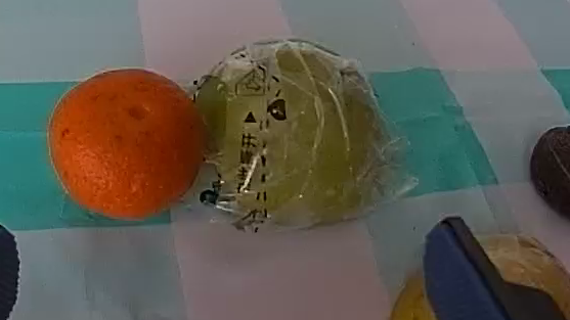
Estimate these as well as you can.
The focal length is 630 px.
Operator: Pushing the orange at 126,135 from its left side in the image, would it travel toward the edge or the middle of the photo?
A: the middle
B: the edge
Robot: A
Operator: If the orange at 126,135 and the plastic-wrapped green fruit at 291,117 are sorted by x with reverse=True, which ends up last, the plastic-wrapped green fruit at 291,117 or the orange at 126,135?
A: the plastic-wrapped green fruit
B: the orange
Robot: B
